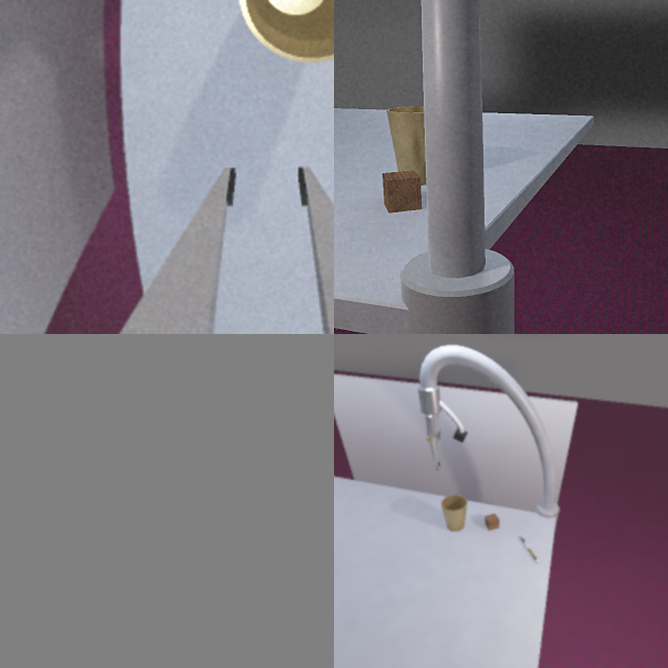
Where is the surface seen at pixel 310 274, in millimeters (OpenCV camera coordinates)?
(187, 153, 450)

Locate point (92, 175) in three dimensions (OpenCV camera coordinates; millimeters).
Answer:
(-254, 31, 1204)

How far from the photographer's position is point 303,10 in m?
0.275

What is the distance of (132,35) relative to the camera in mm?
329

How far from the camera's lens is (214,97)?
34.4 cm

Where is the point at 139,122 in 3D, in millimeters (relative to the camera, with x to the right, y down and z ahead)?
(-30, -45, 379)

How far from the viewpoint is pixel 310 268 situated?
44.3 centimetres

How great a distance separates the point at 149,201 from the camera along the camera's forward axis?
43.3 cm

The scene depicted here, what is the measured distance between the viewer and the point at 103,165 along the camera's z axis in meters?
1.300

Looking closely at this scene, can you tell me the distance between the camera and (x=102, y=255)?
5.536 ft

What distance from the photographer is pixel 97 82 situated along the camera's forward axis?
113.7 centimetres

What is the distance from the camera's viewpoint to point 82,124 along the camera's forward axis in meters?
1.080
